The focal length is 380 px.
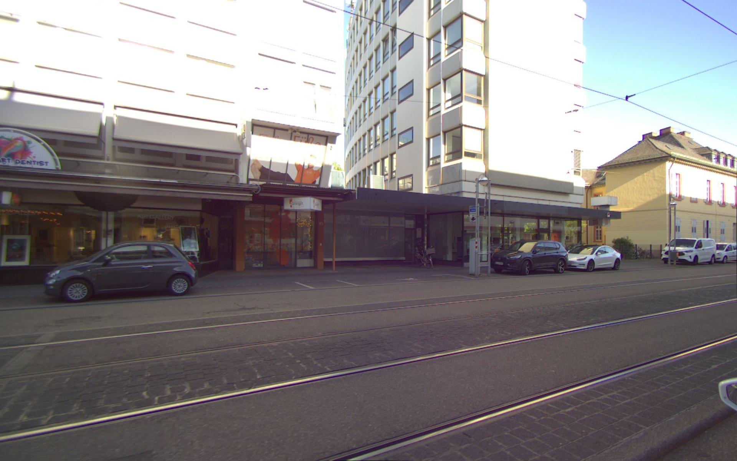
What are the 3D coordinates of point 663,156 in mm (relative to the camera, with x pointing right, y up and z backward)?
(26671, 6728, -34550)

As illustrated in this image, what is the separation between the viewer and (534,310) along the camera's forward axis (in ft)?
24.5

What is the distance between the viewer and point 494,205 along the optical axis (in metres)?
20.9

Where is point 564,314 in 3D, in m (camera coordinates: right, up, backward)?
(3.64, -1.47, -7.10)

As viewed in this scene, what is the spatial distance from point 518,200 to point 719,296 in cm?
1275

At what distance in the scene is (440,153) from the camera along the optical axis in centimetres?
2373

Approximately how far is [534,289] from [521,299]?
7.08ft

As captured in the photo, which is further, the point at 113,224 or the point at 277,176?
the point at 277,176

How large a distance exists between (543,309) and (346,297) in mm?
4717

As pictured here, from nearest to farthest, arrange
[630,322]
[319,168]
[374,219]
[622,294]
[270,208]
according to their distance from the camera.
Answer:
[630,322] → [622,294] → [319,168] → [270,208] → [374,219]

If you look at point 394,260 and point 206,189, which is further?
point 394,260

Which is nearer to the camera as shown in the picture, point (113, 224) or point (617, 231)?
point (113, 224)

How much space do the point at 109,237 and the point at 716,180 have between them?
55.0 meters

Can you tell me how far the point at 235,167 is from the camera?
50.9 feet

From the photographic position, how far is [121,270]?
995 centimetres

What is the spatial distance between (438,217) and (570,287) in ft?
48.7

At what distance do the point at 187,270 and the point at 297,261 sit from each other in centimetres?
862

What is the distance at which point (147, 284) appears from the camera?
10.3m

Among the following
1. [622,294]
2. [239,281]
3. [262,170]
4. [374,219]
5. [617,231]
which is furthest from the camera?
[617,231]

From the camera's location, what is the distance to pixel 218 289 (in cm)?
1155

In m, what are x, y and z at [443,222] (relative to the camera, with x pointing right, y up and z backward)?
(4.54, 0.67, -23.94)

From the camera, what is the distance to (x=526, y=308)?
25.3 ft

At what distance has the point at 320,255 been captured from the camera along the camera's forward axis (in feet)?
63.4
